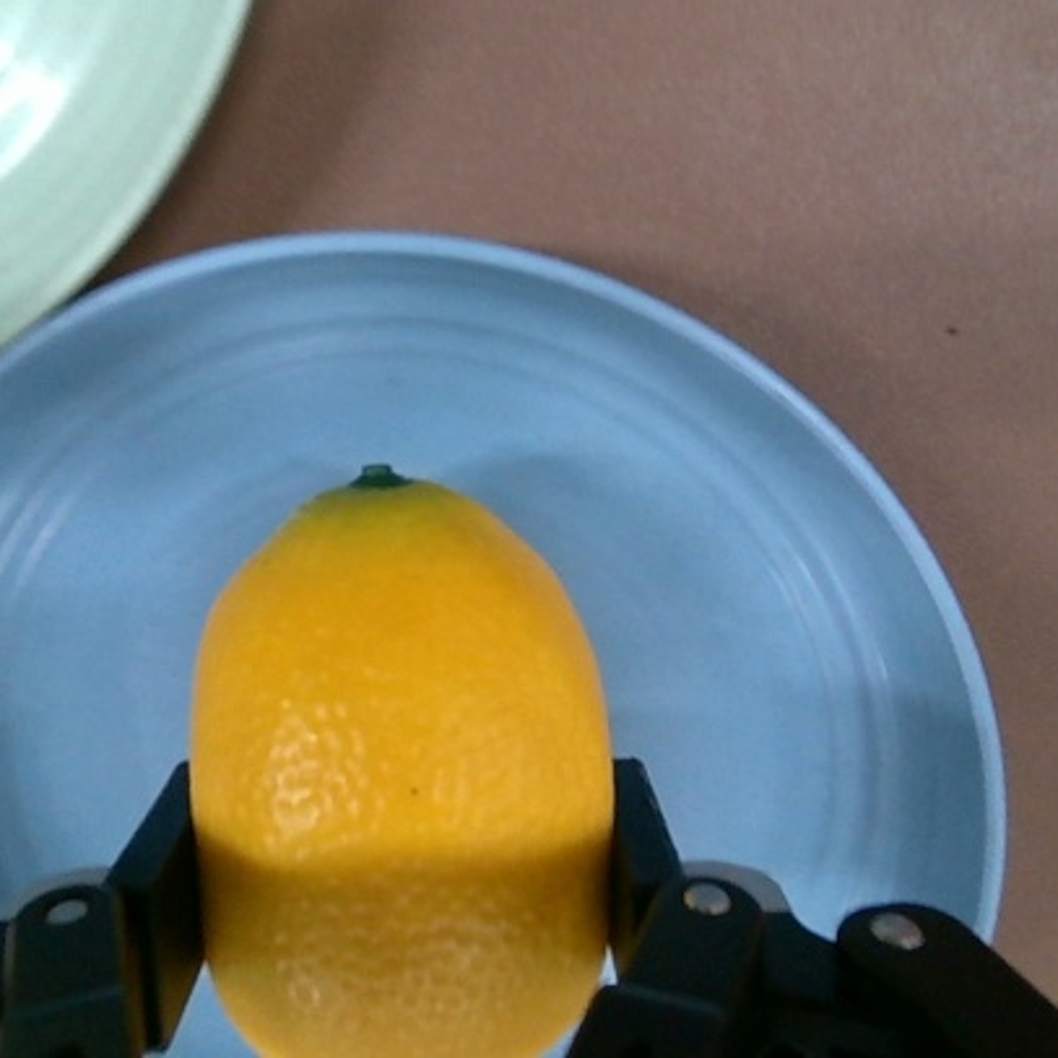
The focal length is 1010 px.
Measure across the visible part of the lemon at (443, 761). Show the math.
Physical size: about 5.5 cm
Edge pixels: (191, 761), (609, 761)
Size in pixels = 609 - 191 = 418 px
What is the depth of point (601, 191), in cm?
16.6
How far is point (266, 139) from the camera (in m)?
0.170
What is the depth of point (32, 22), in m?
0.163
